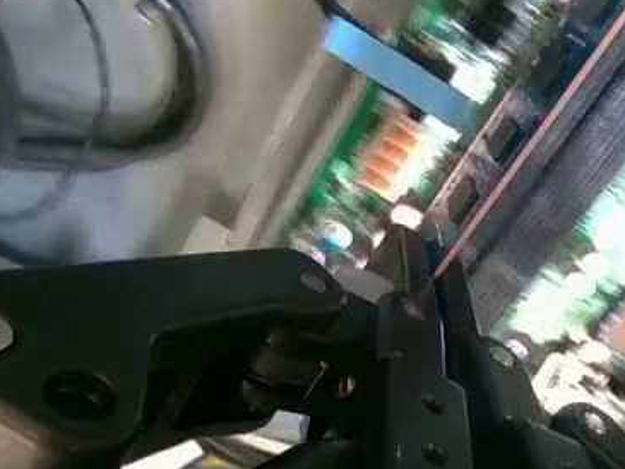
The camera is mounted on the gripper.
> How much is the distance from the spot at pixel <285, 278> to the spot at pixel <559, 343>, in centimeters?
Around 12.6 centimeters.
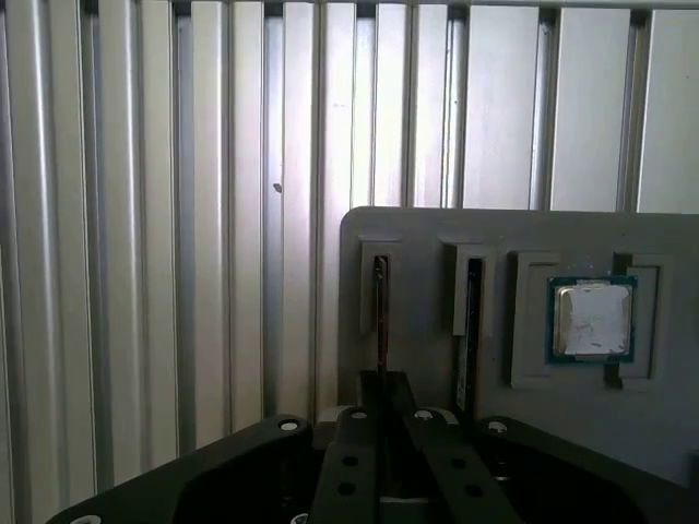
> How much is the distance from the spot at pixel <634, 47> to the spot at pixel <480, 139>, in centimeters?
Around 7.7 centimeters.
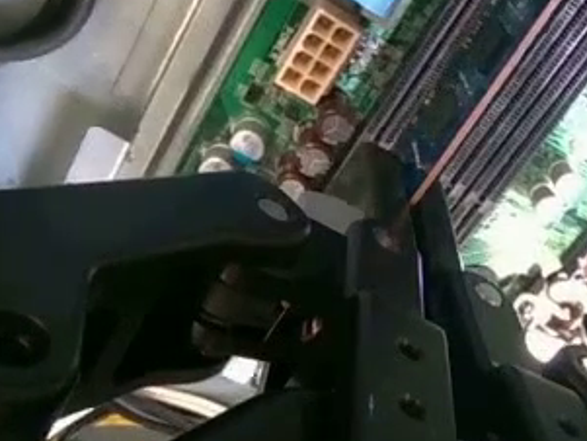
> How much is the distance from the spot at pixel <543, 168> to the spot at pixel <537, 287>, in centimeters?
Around 3.3 centimeters.
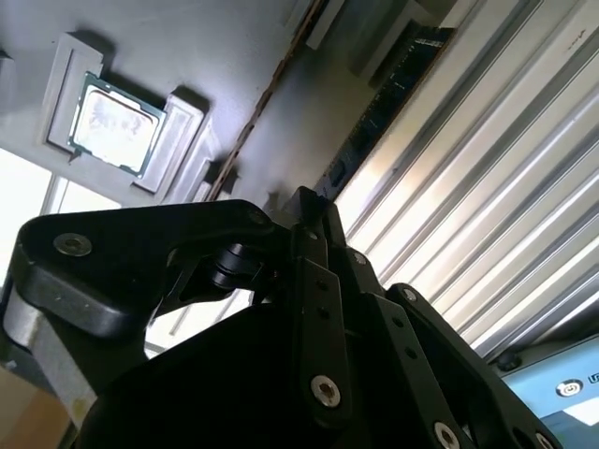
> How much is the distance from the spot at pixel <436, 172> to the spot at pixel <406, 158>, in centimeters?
Around 2.0 centimeters.
